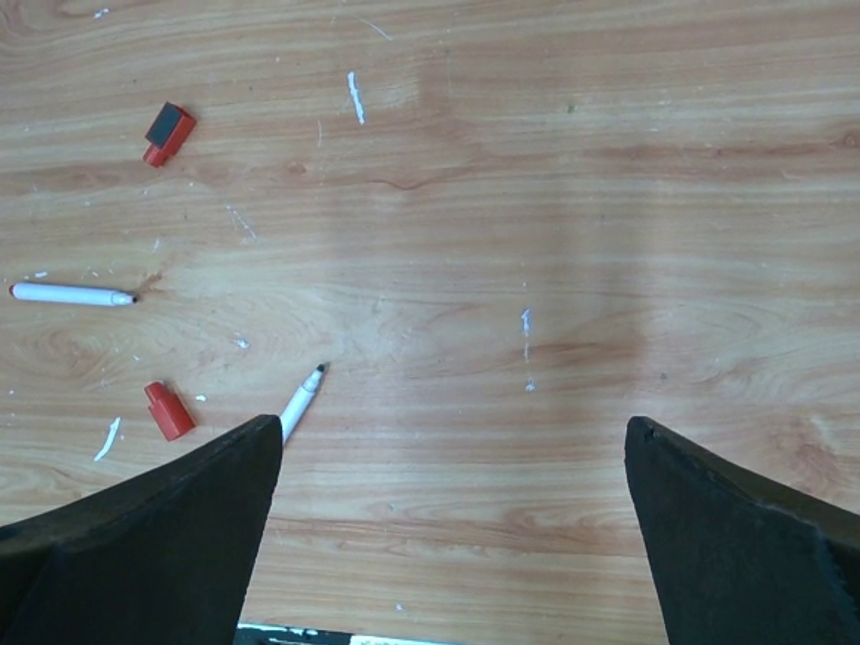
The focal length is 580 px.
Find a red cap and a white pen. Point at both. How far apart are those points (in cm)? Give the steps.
Red cap: at (168, 412), depth ≈ 32.6 cm
White pen: at (303, 394), depth ≈ 31.1 cm
Difference in the image plane ≈ 8.2 cm
Depth difference = 32.6 − 31.1 = 1.5 cm
Straight-line distance = √(difference in the image plane² + depth difference²) = √(8.2² + 1.5²) = 8.3 cm
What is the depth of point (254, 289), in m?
0.317
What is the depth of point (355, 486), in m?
0.320
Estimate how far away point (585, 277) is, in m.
0.282
